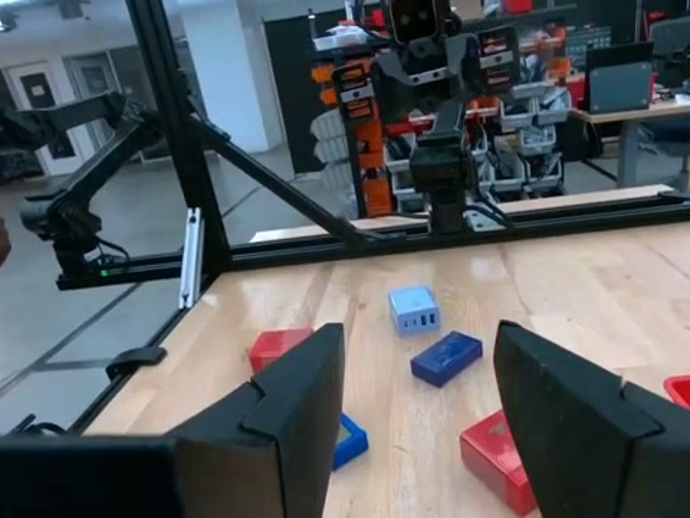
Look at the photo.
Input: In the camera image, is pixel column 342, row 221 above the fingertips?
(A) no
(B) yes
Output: B
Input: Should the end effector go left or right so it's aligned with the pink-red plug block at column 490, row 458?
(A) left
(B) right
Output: B
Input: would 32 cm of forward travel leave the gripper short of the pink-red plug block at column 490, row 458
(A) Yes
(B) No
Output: B
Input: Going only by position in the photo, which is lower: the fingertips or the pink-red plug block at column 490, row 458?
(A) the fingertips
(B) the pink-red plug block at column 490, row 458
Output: B
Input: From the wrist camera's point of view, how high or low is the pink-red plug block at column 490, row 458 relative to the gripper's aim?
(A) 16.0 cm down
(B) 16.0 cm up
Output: A
